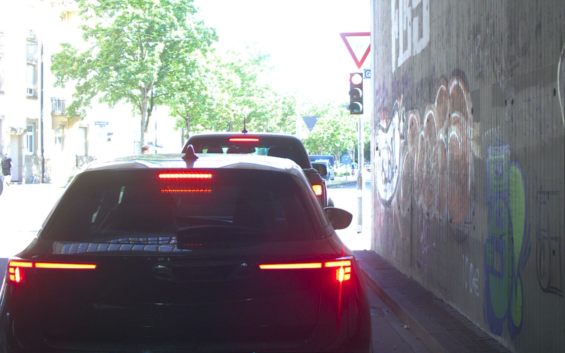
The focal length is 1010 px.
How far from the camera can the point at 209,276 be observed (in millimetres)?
4284

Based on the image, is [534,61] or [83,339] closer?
[83,339]

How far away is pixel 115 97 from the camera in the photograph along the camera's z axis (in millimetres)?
60532

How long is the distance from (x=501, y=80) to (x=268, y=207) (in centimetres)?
370

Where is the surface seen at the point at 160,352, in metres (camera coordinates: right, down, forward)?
(-0.50, 0.75, 4.23)

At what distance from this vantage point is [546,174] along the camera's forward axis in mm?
6631

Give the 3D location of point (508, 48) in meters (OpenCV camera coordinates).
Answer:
(1.73, -0.93, 7.64)

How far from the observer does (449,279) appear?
32.9 ft

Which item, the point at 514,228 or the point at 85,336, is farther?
the point at 514,228

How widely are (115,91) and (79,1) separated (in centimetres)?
657

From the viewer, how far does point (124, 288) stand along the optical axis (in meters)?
4.30

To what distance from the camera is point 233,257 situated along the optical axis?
14.2 ft

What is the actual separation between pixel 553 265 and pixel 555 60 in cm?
130

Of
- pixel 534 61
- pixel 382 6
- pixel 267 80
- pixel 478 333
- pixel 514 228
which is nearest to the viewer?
pixel 534 61

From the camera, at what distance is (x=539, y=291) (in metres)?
6.79

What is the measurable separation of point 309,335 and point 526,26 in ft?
12.0

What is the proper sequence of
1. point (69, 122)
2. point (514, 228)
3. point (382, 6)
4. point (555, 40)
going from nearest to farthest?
point (555, 40), point (514, 228), point (382, 6), point (69, 122)

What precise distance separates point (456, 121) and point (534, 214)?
9.48ft

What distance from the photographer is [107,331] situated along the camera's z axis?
4275 mm

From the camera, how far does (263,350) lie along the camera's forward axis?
437cm

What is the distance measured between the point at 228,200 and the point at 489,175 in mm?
4018

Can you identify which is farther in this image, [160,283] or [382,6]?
[382,6]

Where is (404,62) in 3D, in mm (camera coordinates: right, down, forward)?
(1618, -1433, 13216)
